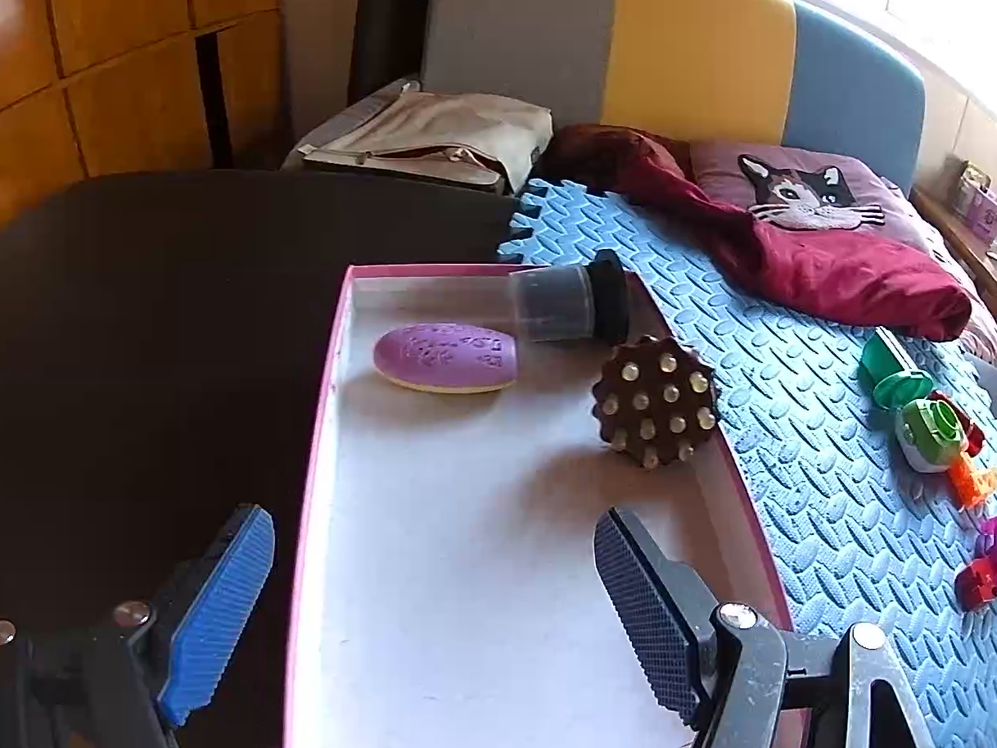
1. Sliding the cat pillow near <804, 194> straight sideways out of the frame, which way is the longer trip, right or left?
Left
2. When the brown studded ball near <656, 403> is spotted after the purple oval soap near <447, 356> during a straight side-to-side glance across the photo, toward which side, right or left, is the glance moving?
Right
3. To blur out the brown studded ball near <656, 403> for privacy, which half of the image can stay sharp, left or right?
Left
